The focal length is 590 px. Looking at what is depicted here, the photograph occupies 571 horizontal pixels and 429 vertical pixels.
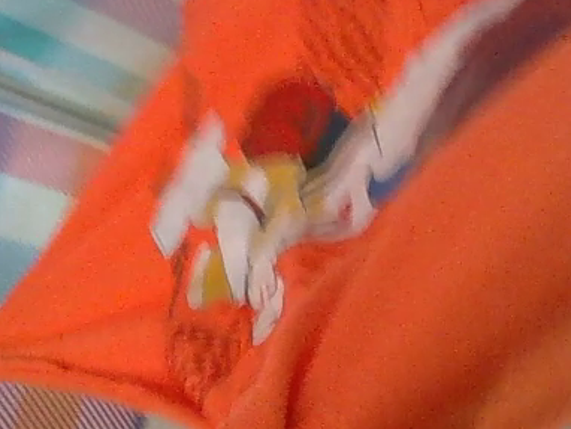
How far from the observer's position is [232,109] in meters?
0.433

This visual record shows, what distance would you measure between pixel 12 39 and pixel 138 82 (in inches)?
6.23

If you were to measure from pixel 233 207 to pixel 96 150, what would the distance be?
57.1 cm

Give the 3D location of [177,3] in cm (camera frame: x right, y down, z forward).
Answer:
(-11.2, -21.6, 61.5)

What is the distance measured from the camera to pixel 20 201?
0.816m

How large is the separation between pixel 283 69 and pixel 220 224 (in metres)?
0.117

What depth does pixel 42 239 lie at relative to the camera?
2.711ft

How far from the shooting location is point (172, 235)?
425mm

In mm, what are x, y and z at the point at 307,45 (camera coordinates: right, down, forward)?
(14, -114, 404)

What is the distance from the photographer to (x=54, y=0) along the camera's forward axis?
2.089ft

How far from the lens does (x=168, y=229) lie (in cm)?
42.8

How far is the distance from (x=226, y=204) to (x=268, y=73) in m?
0.097

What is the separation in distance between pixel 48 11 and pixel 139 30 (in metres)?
0.101

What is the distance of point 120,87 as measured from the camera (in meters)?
0.803

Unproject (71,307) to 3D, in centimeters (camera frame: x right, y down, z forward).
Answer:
(-16.4, 7.1, 44.2)

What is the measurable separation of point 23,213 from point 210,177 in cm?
50.4

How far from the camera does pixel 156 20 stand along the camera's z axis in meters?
0.648

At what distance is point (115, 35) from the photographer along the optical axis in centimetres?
68.5
